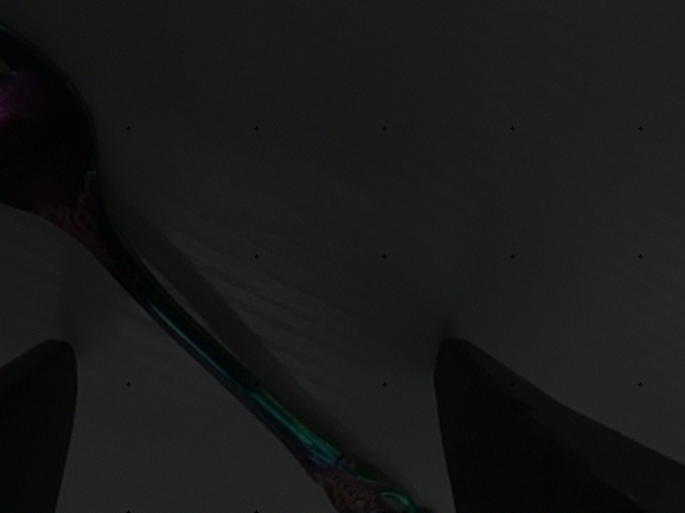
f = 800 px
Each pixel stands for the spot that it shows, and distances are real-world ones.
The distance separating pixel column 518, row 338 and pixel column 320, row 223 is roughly four centimetres.
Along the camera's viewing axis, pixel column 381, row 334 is fifteen centimetres out.
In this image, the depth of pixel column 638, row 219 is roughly fourteen centimetres.
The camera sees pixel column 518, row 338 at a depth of fifteen centimetres.
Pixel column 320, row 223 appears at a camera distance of thirteen centimetres.
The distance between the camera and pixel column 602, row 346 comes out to fifteen centimetres.
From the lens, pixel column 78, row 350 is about fifteen centimetres away.
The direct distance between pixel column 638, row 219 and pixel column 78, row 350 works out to ten centimetres.
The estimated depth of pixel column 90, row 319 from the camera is fourteen centimetres.
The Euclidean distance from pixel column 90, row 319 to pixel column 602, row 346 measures nine centimetres.
